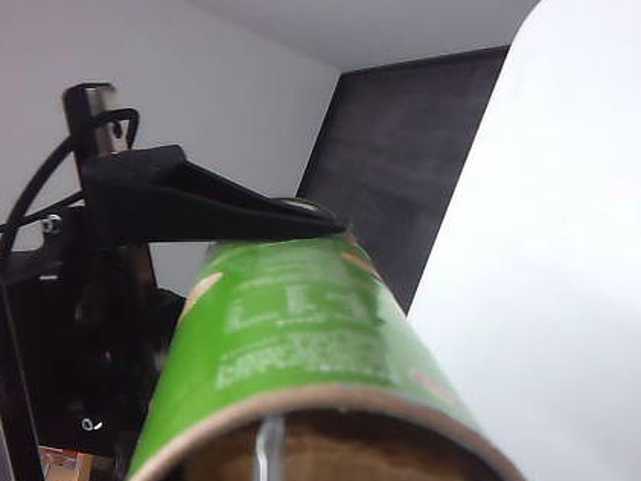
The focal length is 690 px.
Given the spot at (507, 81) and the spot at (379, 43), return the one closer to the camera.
The spot at (507, 81)
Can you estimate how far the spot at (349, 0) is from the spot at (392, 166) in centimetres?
58 cm
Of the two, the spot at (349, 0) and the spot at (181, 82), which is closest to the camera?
The spot at (349, 0)
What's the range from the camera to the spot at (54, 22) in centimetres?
237 cm
